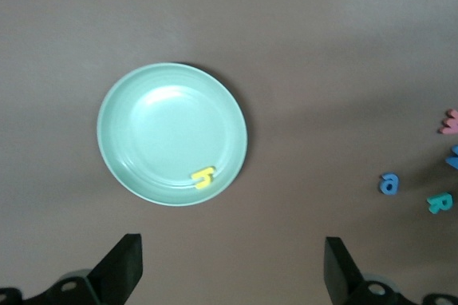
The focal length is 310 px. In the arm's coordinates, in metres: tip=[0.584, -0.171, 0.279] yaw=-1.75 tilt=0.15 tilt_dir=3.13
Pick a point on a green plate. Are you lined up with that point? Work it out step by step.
Green plate: at (172, 136)
Where the gripper would land: (240, 135)
Error right in the picture ≈ -0.096 m
Error up in the picture ≈ -0.003 m
Picture right, in the arm's axes = (cos(yaw), sin(yaw)) = (cos(-1.75), sin(-1.75)) = (-0.178, -0.984)
Picture up, in the arm's axes = (-sin(yaw), cos(yaw)) = (0.984, -0.178)
Move = error right × picture right + error up × picture up = -0.096 × (-0.178, -0.984) + (-0.003) × (0.984, -0.178) = (0.014, 0.095) m
Target = tip + move = (0.584, -0.171) + (0.014, 0.095) = (0.598, -0.076) m
Length of the move = √(0.014² + 0.095²) = 0.096 m
Lined up (within 0.02 m)? 0.096 ≥ 0.02, so no
